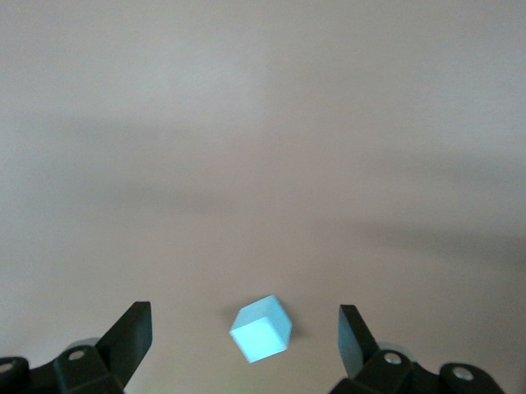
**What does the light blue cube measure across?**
3.5in wide.

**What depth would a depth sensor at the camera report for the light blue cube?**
Estimated at 17.5in.

